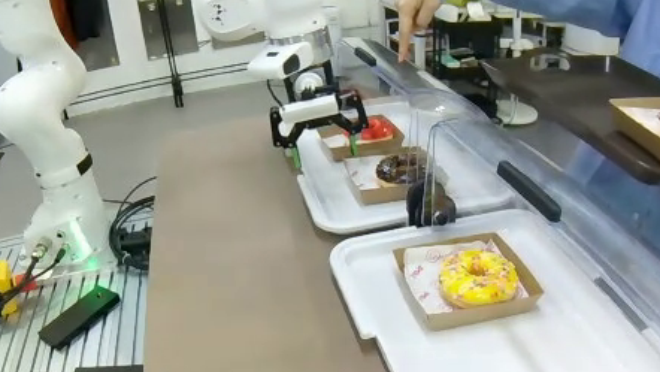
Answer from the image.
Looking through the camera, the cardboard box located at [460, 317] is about 0.571m away.
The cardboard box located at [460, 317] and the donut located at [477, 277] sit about 0.060m from each other.
